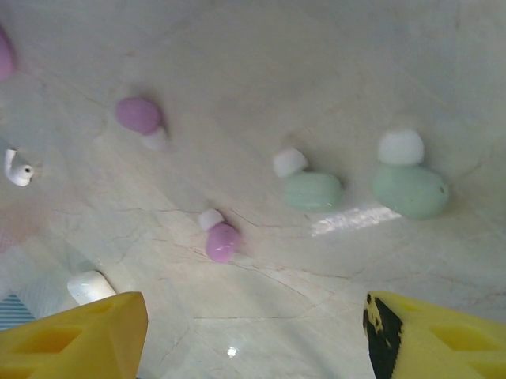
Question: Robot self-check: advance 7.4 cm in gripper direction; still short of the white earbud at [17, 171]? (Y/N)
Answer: Y.

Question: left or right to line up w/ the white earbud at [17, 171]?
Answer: left

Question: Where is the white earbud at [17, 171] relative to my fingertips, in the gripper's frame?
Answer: Left: 19.6 cm, then down: 2.7 cm, then forward: 16.9 cm.

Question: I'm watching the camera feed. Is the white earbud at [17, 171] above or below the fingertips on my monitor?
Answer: Above.

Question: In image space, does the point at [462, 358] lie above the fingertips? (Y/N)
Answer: N.

